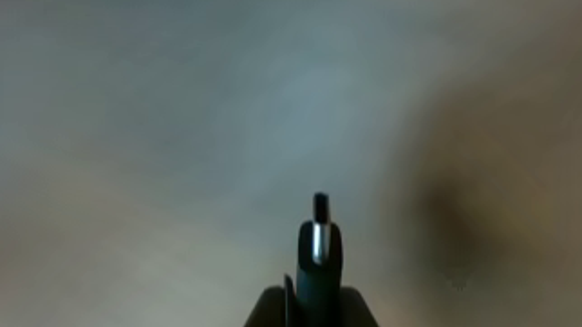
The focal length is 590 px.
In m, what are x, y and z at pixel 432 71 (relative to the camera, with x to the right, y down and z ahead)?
(0.021, -0.014, 0.086)

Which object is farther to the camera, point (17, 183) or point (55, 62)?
point (17, 183)

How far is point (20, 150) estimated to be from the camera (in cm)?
16.6

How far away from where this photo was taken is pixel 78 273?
0.19 m

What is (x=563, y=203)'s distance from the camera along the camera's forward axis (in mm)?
86

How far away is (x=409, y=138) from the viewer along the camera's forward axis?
0.311 ft

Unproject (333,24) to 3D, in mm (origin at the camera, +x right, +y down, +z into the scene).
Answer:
(7, -22, 90)

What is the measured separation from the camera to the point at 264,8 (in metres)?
0.10

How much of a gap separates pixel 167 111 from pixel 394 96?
0.05m

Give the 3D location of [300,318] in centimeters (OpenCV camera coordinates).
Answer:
(0.2, 2.2, 8.6)

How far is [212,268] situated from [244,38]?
0.07 metres

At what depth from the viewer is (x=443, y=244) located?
10.3cm

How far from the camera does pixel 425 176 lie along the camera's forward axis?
0.10m

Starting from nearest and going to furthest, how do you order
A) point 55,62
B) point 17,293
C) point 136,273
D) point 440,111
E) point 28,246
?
point 440,111, point 55,62, point 136,273, point 28,246, point 17,293

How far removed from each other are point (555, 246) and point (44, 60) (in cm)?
11.5

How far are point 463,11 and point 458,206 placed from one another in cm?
3.4

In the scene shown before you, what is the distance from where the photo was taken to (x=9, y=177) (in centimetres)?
17.8

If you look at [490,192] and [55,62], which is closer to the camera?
[490,192]

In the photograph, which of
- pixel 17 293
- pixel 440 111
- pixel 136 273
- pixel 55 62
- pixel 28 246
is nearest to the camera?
pixel 440 111

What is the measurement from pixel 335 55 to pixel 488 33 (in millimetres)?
25

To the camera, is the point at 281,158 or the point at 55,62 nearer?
the point at 281,158

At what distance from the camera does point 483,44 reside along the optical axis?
0.08m

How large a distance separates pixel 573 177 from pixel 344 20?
0.04 meters
